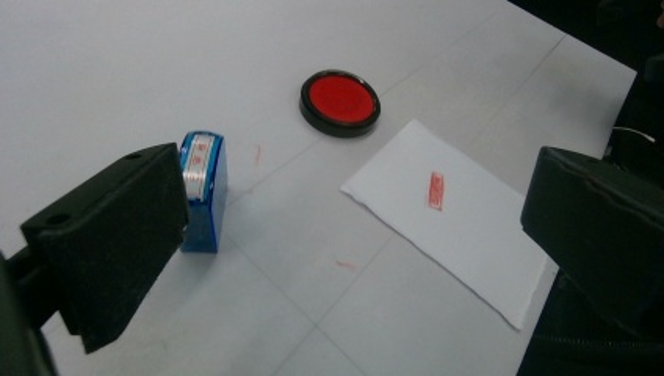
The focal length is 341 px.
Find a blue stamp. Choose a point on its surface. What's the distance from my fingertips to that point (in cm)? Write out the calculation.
Where the fingertips would meet: at (346, 173), depth ≈ 10.8 cm
Blue stamp: at (205, 191), depth ≈ 16.0 cm
Ahead = object depth - fingertip depth = 16.0 - 10.8 = 5.2 cm
Right of the fingertips ≈ -6.4 cm
Down from the fingertips ≈ 0.6 cm
Straight-line distance = sqrt(ahead^2 + right^2 + down^2) = sqrt(5.2^2 + (-6.4)^2 + 0.6^2) = 8.3 cm
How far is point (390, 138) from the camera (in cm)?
28.9
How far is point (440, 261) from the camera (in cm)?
23.3
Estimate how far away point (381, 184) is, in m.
0.26
